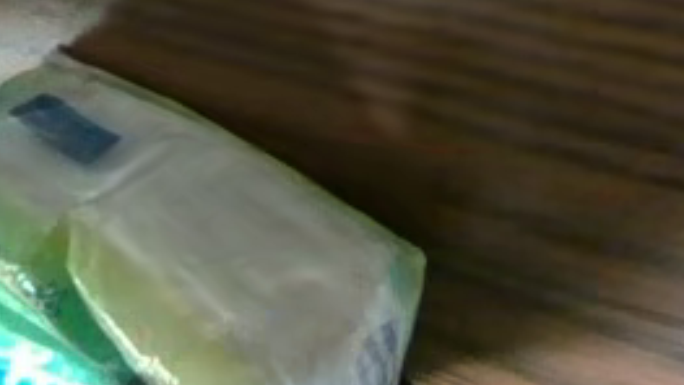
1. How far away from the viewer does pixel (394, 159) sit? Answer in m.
0.082 metres
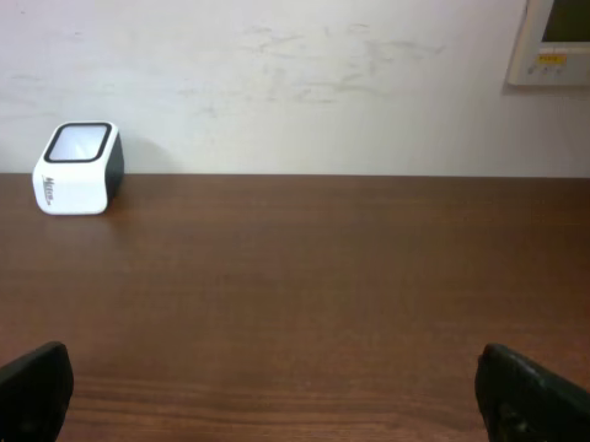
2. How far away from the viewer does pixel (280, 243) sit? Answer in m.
0.459 metres
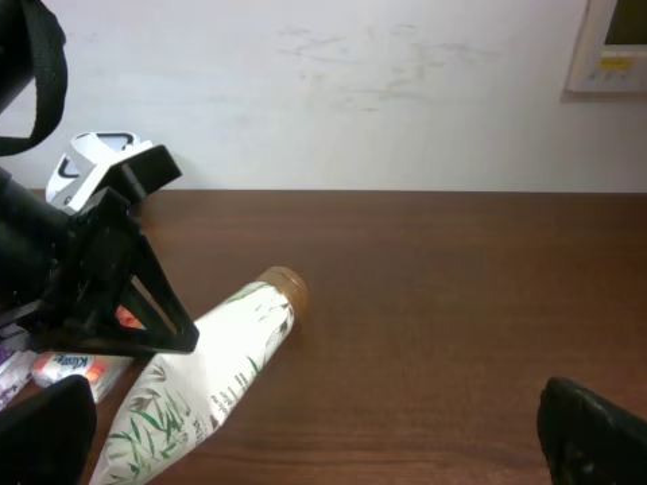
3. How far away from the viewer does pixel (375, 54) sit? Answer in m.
0.547 metres
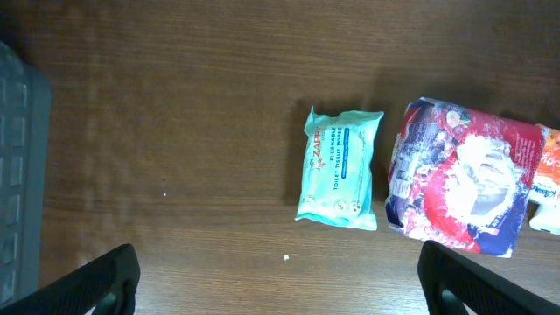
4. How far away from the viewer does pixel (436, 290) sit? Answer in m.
0.086 metres
